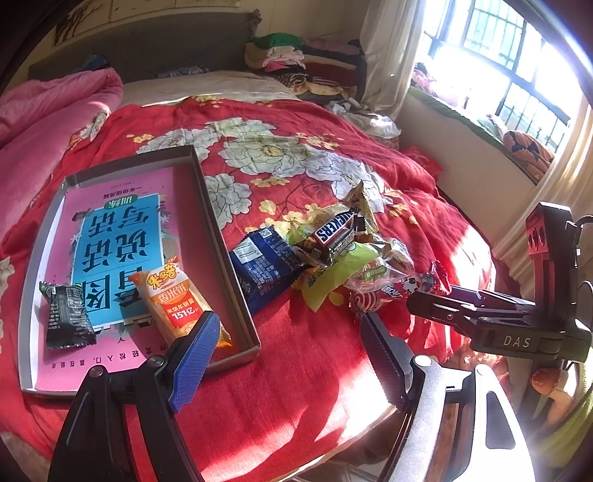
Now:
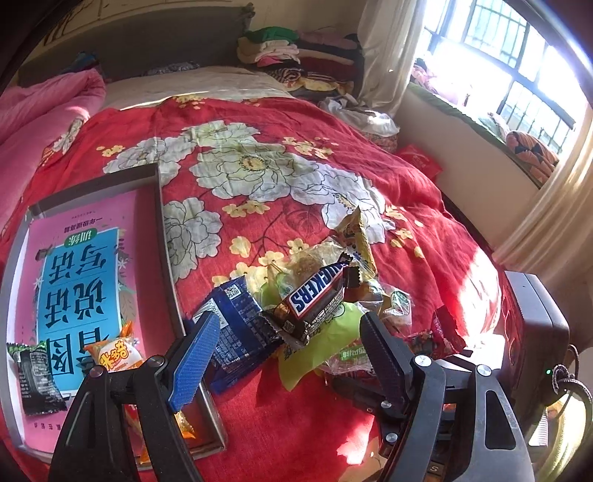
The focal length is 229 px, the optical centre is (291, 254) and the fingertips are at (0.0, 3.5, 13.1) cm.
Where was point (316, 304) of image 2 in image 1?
[336, 236]
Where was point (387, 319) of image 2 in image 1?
[393, 256]
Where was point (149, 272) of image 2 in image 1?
[192, 224]
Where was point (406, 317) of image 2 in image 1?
[408, 258]
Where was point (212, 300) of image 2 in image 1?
[249, 238]
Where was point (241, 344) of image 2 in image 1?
[273, 268]
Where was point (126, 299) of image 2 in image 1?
[170, 244]
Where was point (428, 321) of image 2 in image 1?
[424, 270]
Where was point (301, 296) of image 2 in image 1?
[324, 231]
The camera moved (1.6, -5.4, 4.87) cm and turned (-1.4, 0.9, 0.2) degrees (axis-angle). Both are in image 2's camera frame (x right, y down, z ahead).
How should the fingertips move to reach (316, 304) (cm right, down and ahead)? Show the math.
In image 1: (336, 236)
Lens distortion: small
With the camera's turn undone = (336, 236) rotated by (1.4, -0.9, -0.2) degrees = (332, 230)
Shift in y = 230 - 304 = -74 px
Pixels from centre = 230 - 254 = -24 px
Depth = (focal length × move down - pixels from centre × move ahead) / shift = (229 × (-5.4) - (-24) × 4.87) / (-74) = (-1236.6 - (-116.88)) / (-74) = -1119.72 / (-74) = 15.1 cm
Right of the camera = (x - centre x) × depth / focal length = (316 - 291) × 15.1 / 229 = 1.6 cm
Down from the camera = (y - centre y) × depth / focal length = (304 - 254) × 15.1 / 229 = 3.3 cm
Offset = (right, down, depth) - fingertips = (1.6, 3.3, 15.1) - (0.0, 3.5, 13.1) = (1.6, -0.2, 2.0) cm
Would closing now pinch that exact spot? no
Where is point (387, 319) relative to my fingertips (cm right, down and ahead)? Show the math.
In image 1: (393, 256)
Lens distortion: small
With the camera's turn undone = (393, 256) rotated by (1.4, -0.9, -0.2) degrees = (389, 250)
Shift in y = 250 - 319 = -69 px
Pixels from centre = 250 - 254 = -4 px
Depth = (focal length × move down - pixels from centre × move ahead) / shift = (229 × (-5.4) - (-4) × 4.87) / (-69) = (-1236.6 - (-19.48)) / (-69) = -1217.12 / (-69) = 17.6 cm
Right of the camera ≈ 8.1 cm
Down from the camera ≈ 5.5 cm
Offset = (right, down, depth) - fingertips = (8.1, 5.5, 17.6) - (0.0, 3.5, 13.1) = (8.1, 2.0, 4.5) cm
Would closing now pinch that exact spot? no
